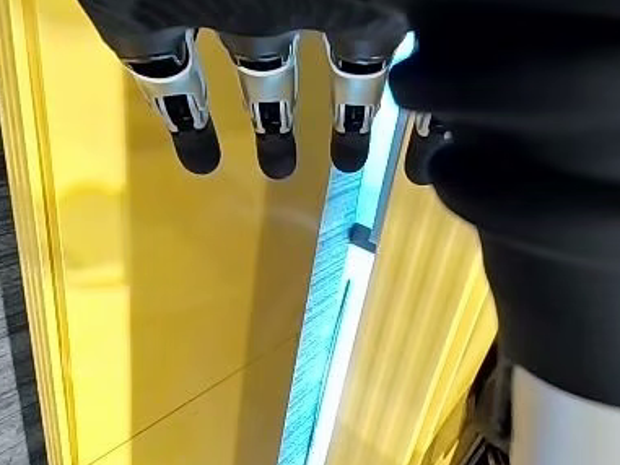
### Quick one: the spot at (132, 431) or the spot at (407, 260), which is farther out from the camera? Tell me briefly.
My answer is the spot at (132, 431).

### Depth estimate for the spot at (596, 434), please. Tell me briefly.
I'd estimate 65 mm.

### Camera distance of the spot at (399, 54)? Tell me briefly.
About 308 mm from the camera.

